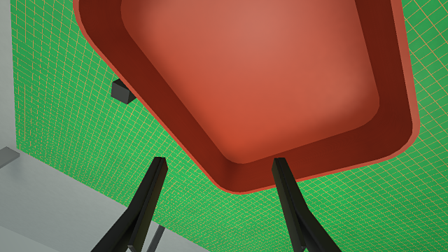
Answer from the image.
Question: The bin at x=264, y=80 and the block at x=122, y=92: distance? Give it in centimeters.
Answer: 20 cm

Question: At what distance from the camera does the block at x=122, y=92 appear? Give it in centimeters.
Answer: 26 cm

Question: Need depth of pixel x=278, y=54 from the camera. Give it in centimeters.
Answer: 22 cm

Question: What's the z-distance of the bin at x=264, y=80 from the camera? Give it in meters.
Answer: 0.24 m

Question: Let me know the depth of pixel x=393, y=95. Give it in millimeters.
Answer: 186 mm

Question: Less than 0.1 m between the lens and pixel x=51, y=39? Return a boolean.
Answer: False

